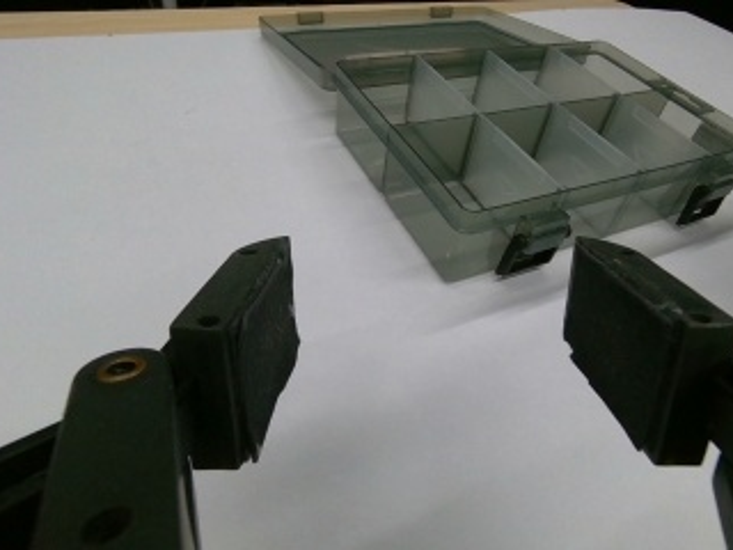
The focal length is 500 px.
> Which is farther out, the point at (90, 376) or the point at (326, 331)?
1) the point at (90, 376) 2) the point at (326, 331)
2
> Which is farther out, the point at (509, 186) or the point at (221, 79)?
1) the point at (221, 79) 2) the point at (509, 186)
1
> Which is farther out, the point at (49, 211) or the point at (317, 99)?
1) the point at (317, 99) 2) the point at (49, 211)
1
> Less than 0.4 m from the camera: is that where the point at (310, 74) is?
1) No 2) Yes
2
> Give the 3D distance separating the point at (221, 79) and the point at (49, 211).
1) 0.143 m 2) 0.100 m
1
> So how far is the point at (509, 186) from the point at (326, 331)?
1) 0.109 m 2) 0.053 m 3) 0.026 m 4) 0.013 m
1
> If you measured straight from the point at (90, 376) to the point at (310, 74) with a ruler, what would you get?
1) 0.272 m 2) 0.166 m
1
